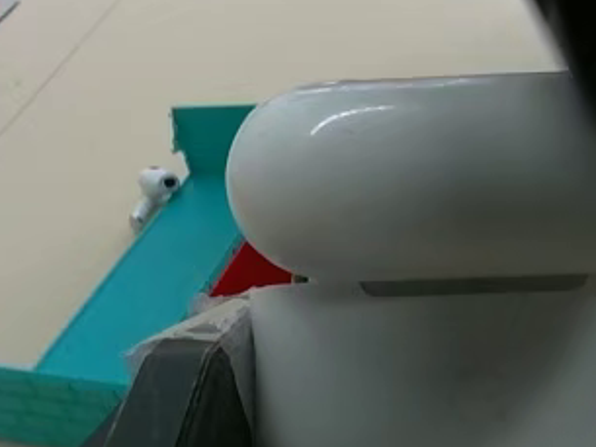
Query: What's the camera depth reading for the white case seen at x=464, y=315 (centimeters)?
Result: ~8.0 cm
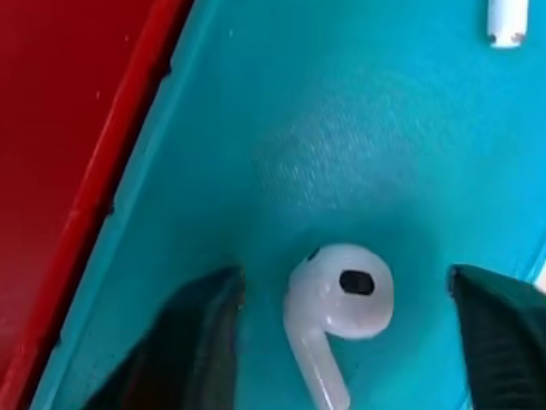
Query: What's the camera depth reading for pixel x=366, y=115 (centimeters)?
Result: ~10.4 cm
